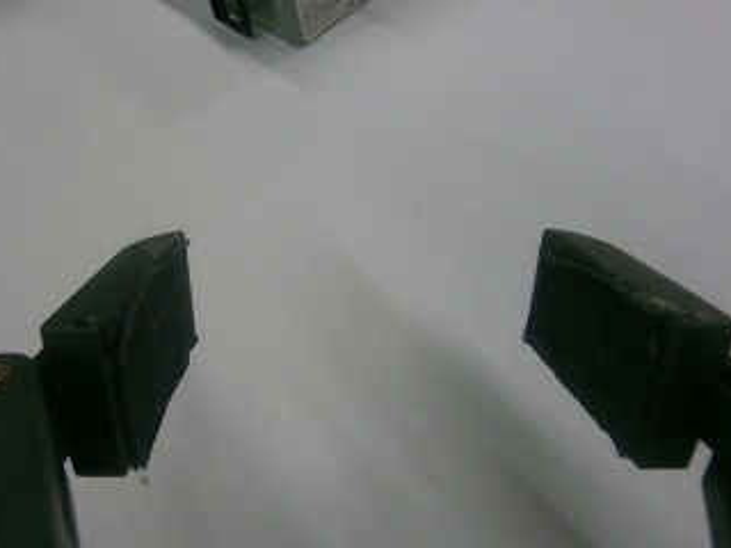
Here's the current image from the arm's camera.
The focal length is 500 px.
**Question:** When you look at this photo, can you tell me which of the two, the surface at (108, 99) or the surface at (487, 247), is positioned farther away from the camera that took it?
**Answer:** The surface at (108, 99).

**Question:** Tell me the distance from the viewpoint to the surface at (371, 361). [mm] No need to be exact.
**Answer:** Around 135 mm.

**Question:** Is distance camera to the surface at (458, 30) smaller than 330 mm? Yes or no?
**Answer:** Yes.

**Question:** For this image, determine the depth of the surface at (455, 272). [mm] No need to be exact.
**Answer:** Around 146 mm.

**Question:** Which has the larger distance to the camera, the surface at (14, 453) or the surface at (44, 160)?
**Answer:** The surface at (44, 160).

